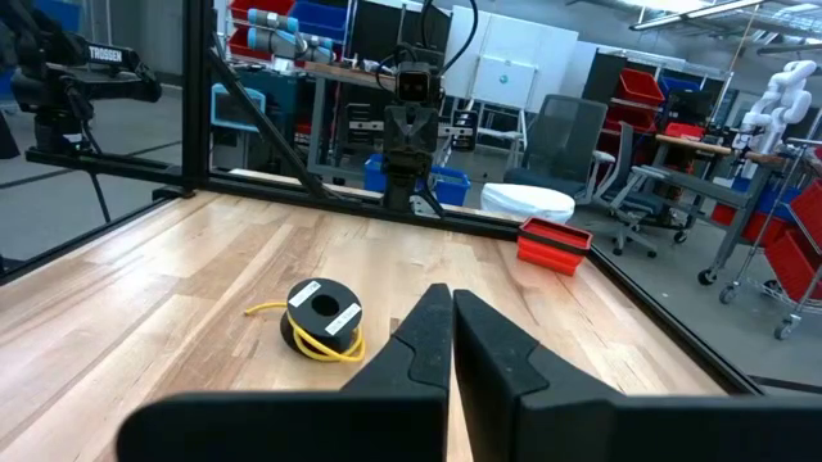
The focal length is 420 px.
[request] Teleop check — nudging the hand 200 millimetres forward, would it still be short of the small black spool @ 324,303? Return a boolean.
[reply] true
[request] To grab the small black spool @ 324,303, do I steer left or right?
[reply] The answer is left.
